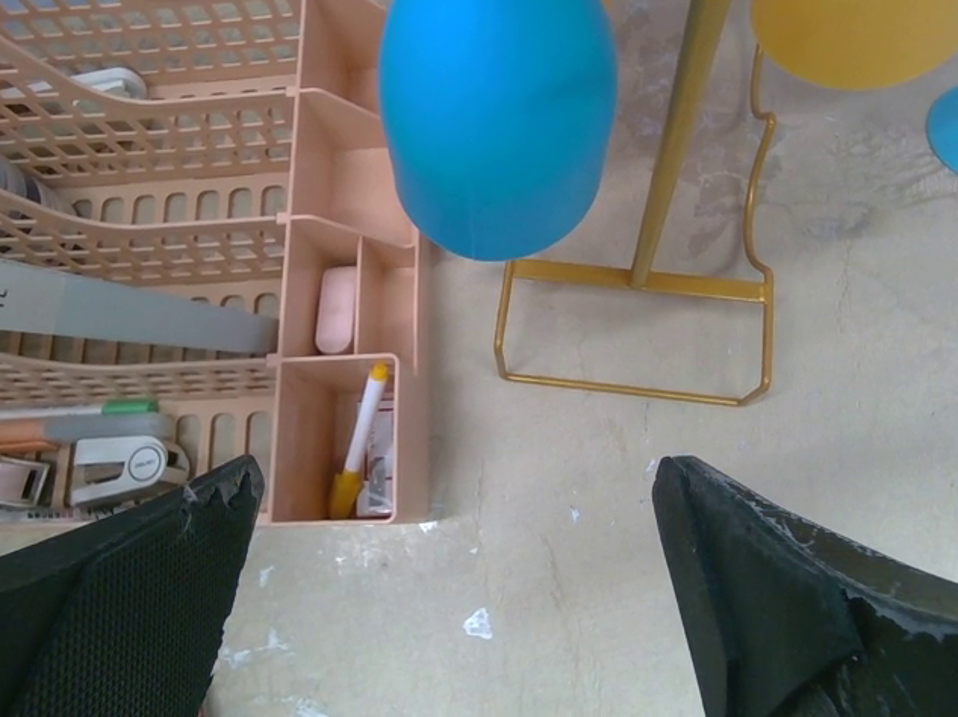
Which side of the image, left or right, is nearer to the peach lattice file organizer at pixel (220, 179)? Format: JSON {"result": "left"}
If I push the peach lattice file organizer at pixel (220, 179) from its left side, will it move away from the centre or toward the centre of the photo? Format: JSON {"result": "toward the centre"}
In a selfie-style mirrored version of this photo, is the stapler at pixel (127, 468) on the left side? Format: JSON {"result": "no"}
